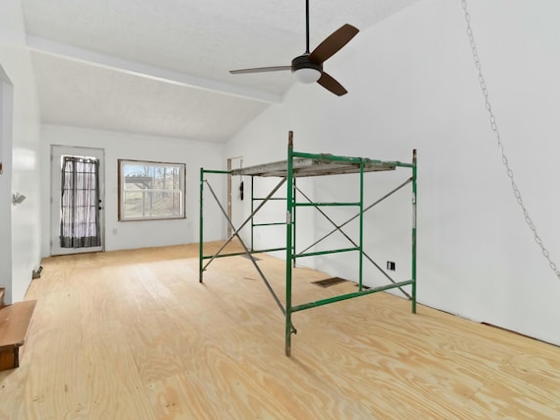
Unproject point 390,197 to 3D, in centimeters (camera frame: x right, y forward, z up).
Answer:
(118, 309, 14)

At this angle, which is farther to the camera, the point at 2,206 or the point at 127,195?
the point at 127,195

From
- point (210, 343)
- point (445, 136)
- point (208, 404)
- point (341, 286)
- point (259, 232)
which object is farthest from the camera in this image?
point (259, 232)

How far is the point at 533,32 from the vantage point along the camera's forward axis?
2.07m

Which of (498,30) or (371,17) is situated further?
(371,17)

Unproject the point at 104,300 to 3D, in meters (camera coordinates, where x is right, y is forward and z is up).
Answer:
(-1.74, 2.81, -0.90)

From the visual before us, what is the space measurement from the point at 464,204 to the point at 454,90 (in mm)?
988

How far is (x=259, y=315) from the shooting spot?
253cm

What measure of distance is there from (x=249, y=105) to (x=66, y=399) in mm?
4599

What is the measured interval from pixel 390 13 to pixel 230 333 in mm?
3396

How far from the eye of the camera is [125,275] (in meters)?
3.71

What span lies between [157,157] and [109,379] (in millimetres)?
5028

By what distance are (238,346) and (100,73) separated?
3847 mm

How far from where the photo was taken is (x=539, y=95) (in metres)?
2.06

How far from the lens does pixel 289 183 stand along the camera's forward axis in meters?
1.84

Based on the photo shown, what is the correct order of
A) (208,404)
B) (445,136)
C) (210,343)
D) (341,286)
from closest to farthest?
1. (208,404)
2. (210,343)
3. (445,136)
4. (341,286)

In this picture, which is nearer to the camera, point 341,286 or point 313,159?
point 313,159

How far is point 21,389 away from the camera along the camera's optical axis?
1485 millimetres

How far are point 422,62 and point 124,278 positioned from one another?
4103 millimetres

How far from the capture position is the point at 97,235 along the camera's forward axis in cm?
535

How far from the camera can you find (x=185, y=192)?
20.4ft

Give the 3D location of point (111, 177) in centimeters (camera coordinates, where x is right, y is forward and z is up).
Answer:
(-326, 546, 63)

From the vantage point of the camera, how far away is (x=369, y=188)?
3292 mm
